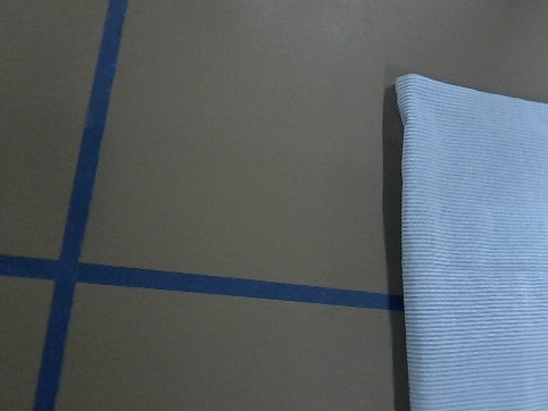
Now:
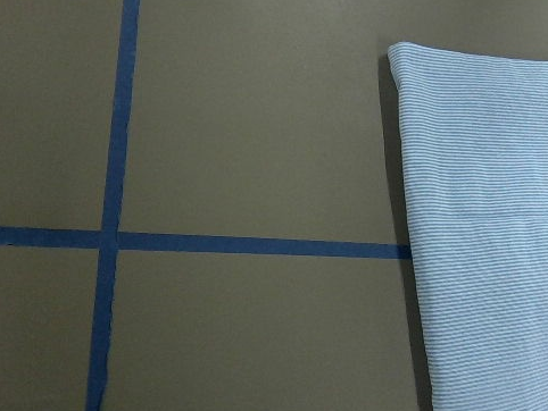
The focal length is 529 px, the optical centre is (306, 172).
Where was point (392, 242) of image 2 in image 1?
[383, 291]
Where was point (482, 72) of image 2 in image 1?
[496, 112]
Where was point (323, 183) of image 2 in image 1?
[313, 222]
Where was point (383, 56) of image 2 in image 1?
[390, 87]
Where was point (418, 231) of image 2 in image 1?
[413, 281]
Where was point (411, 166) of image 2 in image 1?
[410, 209]
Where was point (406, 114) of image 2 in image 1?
[410, 152]
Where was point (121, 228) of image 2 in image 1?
[81, 259]
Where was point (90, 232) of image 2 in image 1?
[46, 261]
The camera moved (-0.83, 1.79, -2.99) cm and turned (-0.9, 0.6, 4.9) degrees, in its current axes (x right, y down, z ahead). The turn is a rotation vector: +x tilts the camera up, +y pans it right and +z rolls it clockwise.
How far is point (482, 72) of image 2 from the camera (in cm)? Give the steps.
Match in image 1: (496, 112)
Lens distortion: small
With the camera's turn undone = (496, 112) rotated by (0.9, -0.6, -4.9) degrees = (484, 88)
Shift in y = 88 - 72 = 16 px
Pixels from centre = 88 - 172 = -84 px
Depth = (focal length × move down - pixels from centre × move ahead) / shift = (529 × 1.79 - (-84) × (-2.99)) / 16 = (946.91 - 251.16) / 16 = 695.75 / 16 = 43.5 cm
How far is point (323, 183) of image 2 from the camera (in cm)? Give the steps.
Match in image 1: (313, 222)
Lens distortion: small
With the camera's turn undone = (313, 222) rotated by (0.9, -0.6, -4.9) degrees = (311, 213)
Shift in y = 213 - 183 = 30 px
Pixels from centre = 213 - 172 = 41 px
Depth = (focal length × move down - pixels from centre × move ahead) / shift = (529 × 1.79 - 41 × (-2.99)) / 30 = (946.91 - (-122.59)) / 30 = 1069.5 / 30 = 35.6 cm
